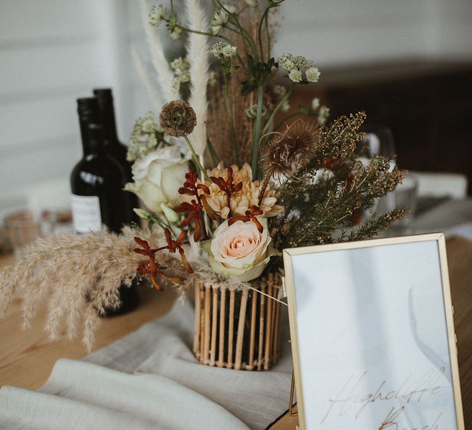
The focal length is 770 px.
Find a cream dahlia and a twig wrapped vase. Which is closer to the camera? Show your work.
Cream dahlia: at (241, 195), depth ~ 79.0 cm
Twig wrapped vase: at (238, 325), depth ~ 88.1 cm
Depths: 79.0 < 88.1
Closer: cream dahlia
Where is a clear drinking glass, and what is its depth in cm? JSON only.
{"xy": [26, 228], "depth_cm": 120.3}
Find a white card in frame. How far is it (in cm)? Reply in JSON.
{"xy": [373, 334], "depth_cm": 72.4}
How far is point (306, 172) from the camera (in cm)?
78.8
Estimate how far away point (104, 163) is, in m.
1.044
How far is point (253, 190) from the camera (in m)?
0.788
